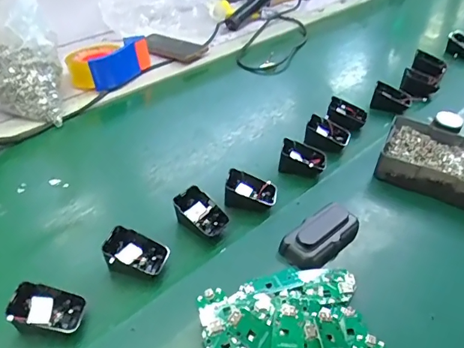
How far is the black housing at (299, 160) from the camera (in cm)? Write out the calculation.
Endpoints: (280, 154), (326, 163)
True span ≈ 6.8 cm
Span in pixels = √((326 − 280)² + (163 − 154)²) = 47 px
Focal length ≈ 440 px
Distance = focal length × true span ÷ span in pixels = 440 × 6.8 ÷ 47 = 63.7 cm
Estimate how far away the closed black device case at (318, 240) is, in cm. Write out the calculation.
Endpoints: (289, 264), (351, 213)
True span ≈ 9.7 cm
Span in pixels = √((351 − 289)² + (264 − 213)²) = 80 px
Distance = focal length × true span ÷ span in pixels = 440 × 9.7 ÷ 80 = 53.4 cm
